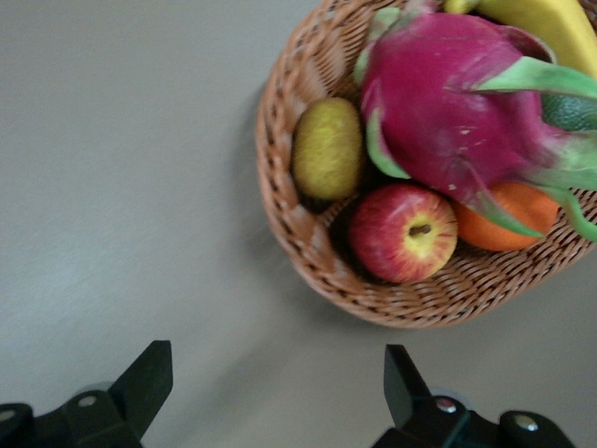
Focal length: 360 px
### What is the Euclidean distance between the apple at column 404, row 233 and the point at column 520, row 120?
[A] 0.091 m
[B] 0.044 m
A

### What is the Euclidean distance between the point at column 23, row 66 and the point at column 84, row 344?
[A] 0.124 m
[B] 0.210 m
B

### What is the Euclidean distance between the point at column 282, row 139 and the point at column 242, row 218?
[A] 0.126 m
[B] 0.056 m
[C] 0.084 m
C

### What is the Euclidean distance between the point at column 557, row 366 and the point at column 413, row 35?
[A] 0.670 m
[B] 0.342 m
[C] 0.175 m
B

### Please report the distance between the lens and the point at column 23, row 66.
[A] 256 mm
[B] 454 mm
A

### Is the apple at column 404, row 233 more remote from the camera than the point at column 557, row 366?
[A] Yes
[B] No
B

